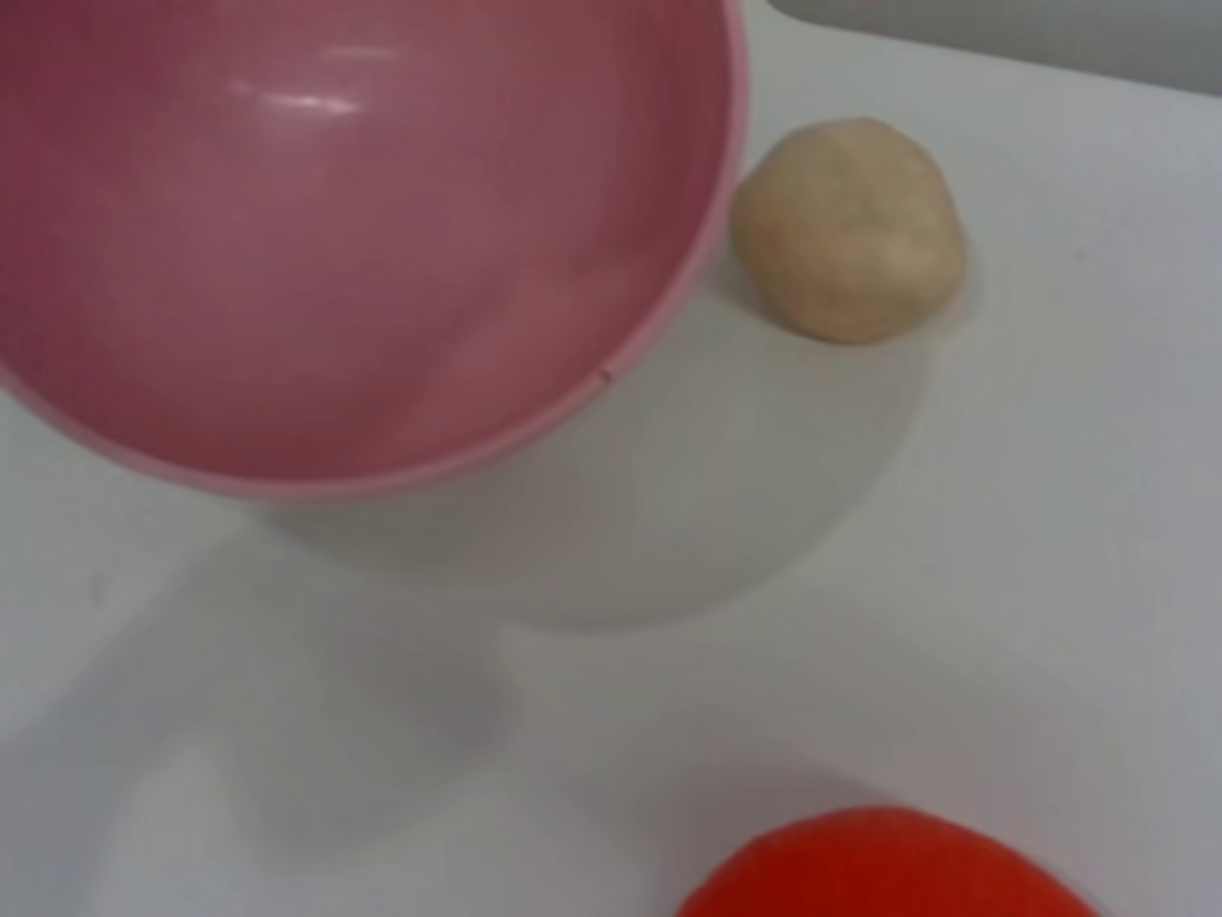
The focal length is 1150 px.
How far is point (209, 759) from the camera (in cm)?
27.9
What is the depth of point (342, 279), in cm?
30.2
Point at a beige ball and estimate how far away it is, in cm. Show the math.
Position in the image: (848, 230)
Edges: (806, 127), (886, 340)
Size in pixels = √((886 - 806)² + (340 - 127)²) = 228 px
Actual size ≈ 5.8 cm
Distance = focal length · actual size / size in pixels = 1150 · 5.8 / 228 = 29.3 cm
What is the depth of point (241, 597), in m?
0.30
